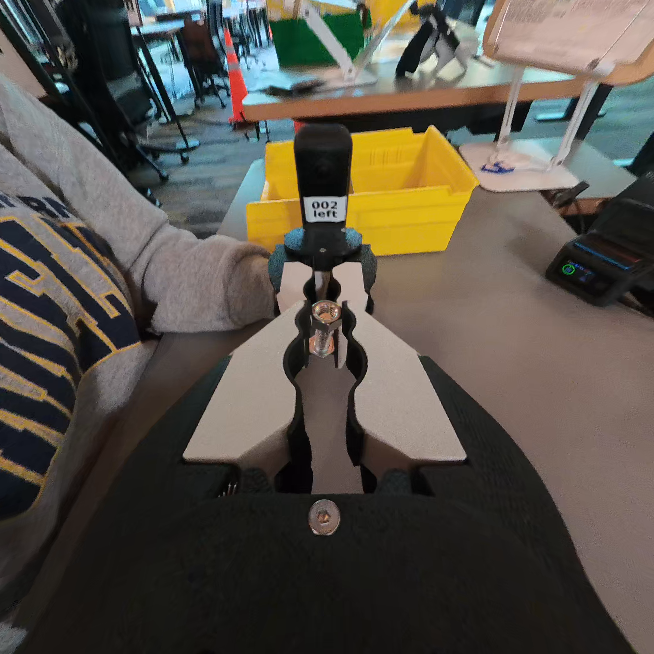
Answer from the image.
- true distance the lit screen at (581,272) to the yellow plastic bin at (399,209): 0.224 metres.
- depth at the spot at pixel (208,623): 0.039 metres.
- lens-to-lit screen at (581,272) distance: 0.320 metres.
